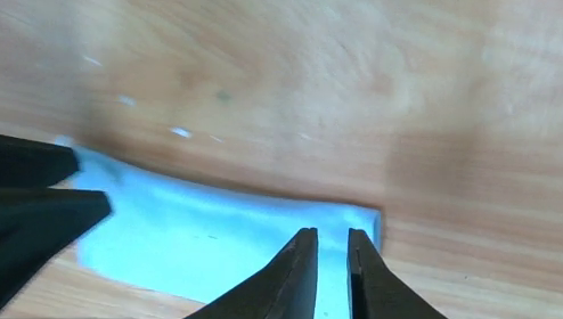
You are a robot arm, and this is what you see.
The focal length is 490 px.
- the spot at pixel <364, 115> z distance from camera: 7.0 inches
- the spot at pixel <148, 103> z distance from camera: 8.3 inches
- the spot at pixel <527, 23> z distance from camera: 5.8 inches
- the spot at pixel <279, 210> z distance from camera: 7.9 inches
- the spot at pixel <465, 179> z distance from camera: 6.7 inches
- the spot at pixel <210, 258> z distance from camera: 8.8 inches
